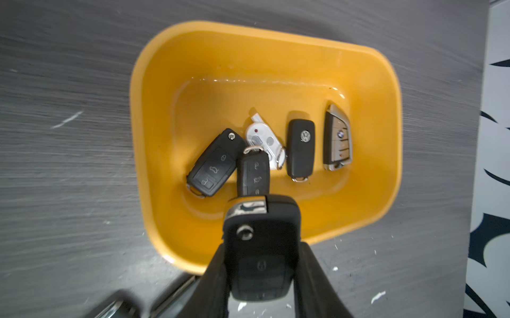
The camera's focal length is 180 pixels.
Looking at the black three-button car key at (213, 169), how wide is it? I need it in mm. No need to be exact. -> approx. 31 mm
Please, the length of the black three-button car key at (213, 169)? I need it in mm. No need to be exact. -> approx. 60 mm
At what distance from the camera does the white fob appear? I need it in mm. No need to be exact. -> approx. 183 mm
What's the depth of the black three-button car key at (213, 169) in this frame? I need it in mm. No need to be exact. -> approx. 159 mm
